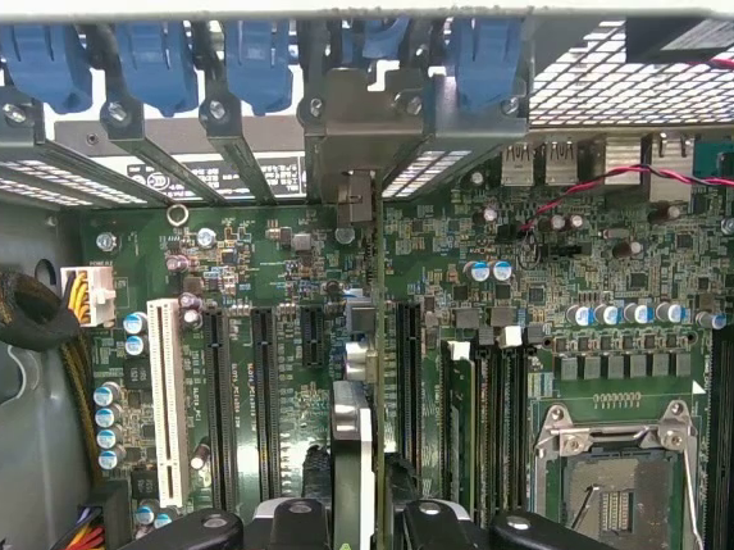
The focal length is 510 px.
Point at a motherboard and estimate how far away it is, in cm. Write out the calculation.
Location: (538, 366)
Edge pixels: (117, 315), (711, 384)
Size in the image = √((711 − 117)² + (384 − 315)²) = 598 px
True size ≈ 26.7 cm
Depth = focal length × true size ÷ size in the image = 510 × 26.7 ÷ 598 = 22.8 cm
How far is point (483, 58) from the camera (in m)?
0.09
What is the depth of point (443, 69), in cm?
10.4
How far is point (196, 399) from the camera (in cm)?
21.9
